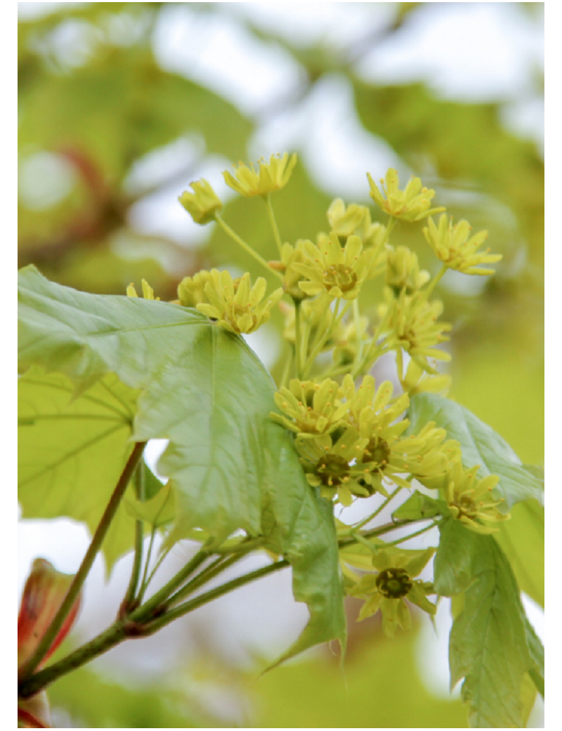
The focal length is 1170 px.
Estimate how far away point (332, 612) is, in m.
0.125
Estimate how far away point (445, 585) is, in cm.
13.7
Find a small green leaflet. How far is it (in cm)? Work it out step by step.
Pixel: (194, 424)
Edge pixels: (31, 267), (343, 641)
Apparent size = sqrt((343 - 31)^2 + (641 - 267)^2) = 487 px
Real size ≈ 5.4 cm
Distance from the camera = focal length * real size / apparent size = 1170 * 5.4 / 487 = 13.0 cm
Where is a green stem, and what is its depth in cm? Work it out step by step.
Pixel: (167, 617)
Edge pixels: (18, 690), (416, 520)
Apparent size = sqrt((416 - 18)^2 + (690 - 520)^2) = 433 px
Real size ≈ 5.2 cm
Distance from the camera = focal length * real size / apparent size = 1170 * 5.2 / 433 = 14.1 cm
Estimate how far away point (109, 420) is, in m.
0.165
